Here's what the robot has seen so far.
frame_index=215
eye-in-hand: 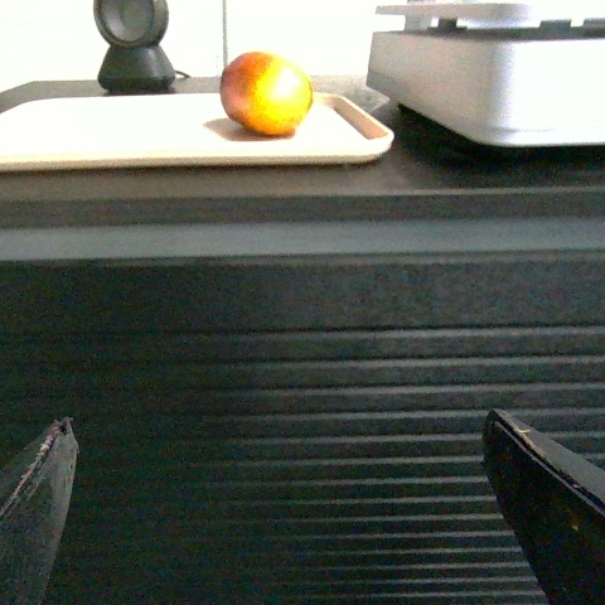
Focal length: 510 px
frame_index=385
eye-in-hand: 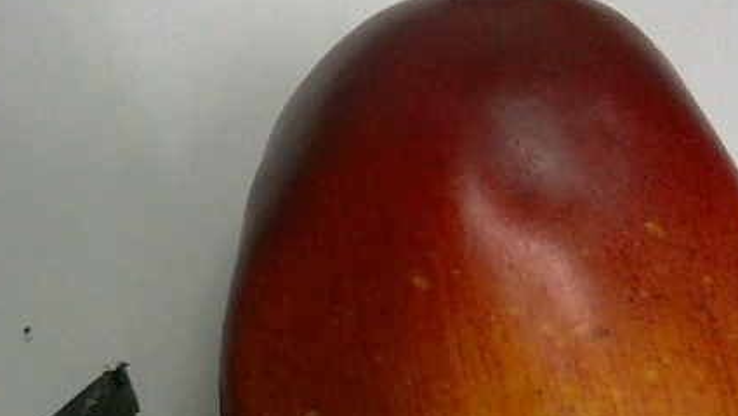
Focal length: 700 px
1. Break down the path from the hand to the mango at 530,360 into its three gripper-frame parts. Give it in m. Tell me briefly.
Travel 0.006 m right, 0.029 m up and 0.029 m back.
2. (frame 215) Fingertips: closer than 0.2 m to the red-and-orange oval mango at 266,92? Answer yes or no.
no
